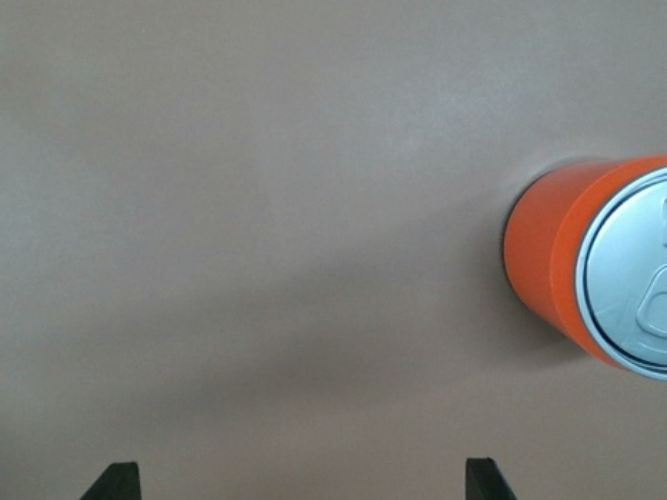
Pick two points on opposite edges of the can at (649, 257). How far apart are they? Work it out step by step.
Physical size ≈ 16.8 cm
Opposite edges: (649, 157), (649, 376)
Apparent size = 376 − 157 = 219 px
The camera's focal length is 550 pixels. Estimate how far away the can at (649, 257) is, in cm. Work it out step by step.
Depth = focal length × physical size ÷ apparent size = 550 × 16.8 ÷ 219 = 42.2 cm
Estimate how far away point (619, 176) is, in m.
0.426
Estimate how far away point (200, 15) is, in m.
0.601
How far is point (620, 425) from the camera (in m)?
0.644
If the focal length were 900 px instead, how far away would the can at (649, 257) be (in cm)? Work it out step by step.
Depth = focal length × physical size ÷ apparent size = 900 × 16.8 ÷ 219 = 69.0 cm
